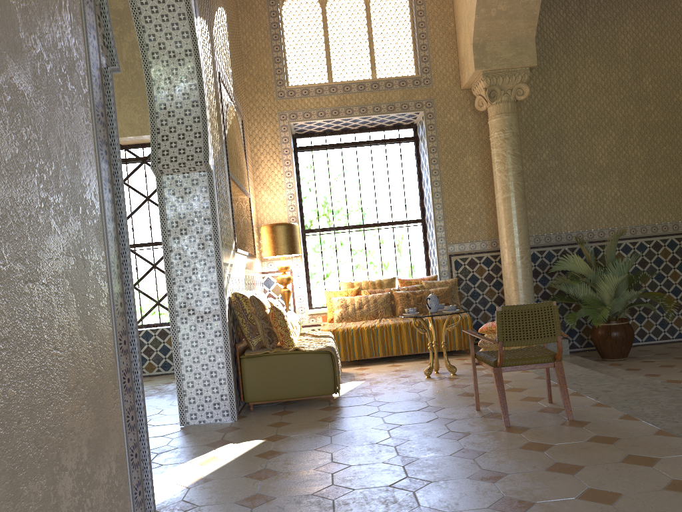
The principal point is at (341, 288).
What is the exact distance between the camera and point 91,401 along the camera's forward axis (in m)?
3.10

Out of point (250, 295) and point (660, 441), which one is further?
point (250, 295)

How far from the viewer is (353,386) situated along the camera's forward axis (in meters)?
8.94

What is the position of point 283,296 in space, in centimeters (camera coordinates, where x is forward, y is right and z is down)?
(1144, -112, 14)

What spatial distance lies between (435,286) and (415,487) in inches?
303

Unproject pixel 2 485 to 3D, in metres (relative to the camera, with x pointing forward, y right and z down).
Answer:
(2.23, -1.28, 0.74)

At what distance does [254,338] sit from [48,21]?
17.4ft

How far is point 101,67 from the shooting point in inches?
147

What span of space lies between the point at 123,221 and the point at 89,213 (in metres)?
0.47

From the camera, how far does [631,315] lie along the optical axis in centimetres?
1249

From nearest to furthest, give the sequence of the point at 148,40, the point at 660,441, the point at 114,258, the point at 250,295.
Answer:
the point at 114,258
the point at 660,441
the point at 148,40
the point at 250,295

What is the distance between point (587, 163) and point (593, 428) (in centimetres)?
840

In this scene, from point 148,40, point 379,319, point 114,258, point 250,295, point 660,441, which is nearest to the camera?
point 114,258

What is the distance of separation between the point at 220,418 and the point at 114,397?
157 inches

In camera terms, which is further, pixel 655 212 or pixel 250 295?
pixel 655 212

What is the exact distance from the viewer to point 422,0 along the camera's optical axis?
40.3 feet

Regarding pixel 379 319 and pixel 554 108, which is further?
pixel 554 108

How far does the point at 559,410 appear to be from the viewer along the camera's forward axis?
250 inches

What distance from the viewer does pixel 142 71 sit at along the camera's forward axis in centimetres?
1216

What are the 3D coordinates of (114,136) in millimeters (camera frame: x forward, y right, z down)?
(3789, -1457, -980)

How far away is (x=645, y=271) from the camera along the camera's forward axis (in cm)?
1248

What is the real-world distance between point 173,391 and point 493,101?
804 centimetres

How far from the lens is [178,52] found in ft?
23.3
